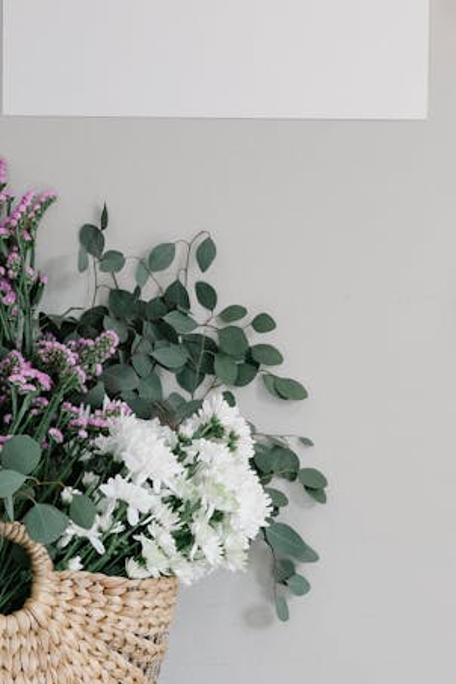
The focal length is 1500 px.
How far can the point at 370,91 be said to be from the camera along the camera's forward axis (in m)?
2.01

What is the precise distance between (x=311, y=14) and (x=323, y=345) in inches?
17.7

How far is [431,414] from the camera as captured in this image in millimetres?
2043

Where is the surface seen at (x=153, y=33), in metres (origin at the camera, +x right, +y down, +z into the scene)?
(-0.10, -0.42, 2.01)

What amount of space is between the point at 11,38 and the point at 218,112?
11.8 inches

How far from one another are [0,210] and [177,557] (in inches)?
20.3

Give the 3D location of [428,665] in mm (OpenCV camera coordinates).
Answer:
(272, 438, 2061)

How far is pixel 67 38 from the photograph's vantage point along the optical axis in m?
2.02

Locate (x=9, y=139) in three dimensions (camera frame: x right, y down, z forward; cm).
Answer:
(-30, -28, 204)

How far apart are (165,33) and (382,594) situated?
816 mm

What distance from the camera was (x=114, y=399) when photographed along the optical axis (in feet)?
6.40

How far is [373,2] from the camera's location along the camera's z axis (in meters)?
2.00

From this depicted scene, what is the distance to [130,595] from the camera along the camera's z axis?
173cm

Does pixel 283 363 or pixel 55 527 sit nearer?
pixel 55 527

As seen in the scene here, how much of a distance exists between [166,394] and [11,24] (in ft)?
1.79

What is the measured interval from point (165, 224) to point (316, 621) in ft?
1.90

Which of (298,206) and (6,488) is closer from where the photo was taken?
(6,488)

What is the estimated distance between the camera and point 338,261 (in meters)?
2.04

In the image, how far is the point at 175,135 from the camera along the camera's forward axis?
2030 millimetres

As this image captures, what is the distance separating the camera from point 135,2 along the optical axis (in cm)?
201

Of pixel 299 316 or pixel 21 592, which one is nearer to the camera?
pixel 21 592
